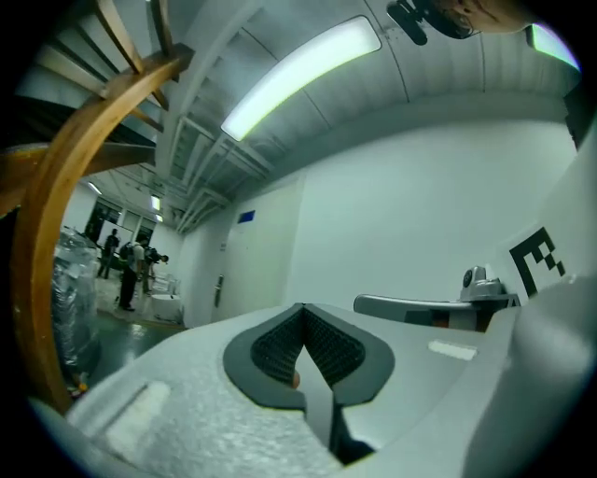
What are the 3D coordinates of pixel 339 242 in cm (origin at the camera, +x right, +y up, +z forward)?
(19.4, -3.6, 70.4)

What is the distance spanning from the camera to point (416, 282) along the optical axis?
0.436 m

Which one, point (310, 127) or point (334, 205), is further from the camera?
point (310, 127)

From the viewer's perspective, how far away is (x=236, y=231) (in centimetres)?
138.9

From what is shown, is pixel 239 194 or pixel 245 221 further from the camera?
pixel 239 194

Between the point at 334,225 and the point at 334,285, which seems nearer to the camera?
the point at 334,285

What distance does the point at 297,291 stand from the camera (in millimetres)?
745

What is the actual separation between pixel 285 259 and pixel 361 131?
1089 millimetres

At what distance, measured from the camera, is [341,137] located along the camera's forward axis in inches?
38.43

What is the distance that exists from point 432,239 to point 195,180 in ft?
7.918

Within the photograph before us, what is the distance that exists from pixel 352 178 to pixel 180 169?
262.1 cm

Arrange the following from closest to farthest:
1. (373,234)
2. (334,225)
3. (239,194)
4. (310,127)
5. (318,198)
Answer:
(373,234)
(334,225)
(318,198)
(310,127)
(239,194)

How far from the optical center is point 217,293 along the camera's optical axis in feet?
4.098

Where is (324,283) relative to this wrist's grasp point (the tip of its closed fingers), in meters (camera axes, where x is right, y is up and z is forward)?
(0.106, -0.186, 0.563)

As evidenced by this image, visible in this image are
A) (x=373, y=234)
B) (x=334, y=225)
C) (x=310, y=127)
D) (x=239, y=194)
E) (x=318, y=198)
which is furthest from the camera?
(x=239, y=194)

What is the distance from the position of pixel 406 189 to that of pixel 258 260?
1031mm

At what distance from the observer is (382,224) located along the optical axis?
598mm

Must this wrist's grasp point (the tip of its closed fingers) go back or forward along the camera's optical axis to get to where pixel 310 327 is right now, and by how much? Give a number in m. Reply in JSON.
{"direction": "back", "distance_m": 0.020}

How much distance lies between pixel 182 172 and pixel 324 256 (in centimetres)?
264.9

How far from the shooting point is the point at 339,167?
2.890ft

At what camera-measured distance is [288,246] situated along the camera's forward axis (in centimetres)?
89.9

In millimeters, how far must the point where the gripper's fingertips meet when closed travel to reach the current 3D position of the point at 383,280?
542

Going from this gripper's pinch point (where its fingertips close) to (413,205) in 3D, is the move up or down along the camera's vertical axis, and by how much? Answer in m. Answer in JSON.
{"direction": "up", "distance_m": 0.186}

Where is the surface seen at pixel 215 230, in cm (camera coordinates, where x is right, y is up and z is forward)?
(-136.5, 8.3, 205.6)

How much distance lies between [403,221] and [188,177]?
2384mm

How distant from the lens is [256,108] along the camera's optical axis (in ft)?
2.341

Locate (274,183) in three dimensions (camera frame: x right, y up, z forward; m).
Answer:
(-0.254, 0.500, 1.296)
